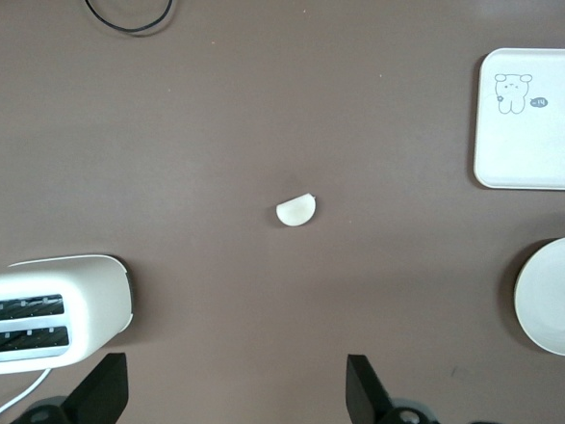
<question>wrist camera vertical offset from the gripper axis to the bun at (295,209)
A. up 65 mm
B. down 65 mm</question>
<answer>A</answer>
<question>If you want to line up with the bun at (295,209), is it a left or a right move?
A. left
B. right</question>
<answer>B</answer>
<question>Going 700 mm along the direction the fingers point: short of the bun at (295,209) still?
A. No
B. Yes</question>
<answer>A</answer>
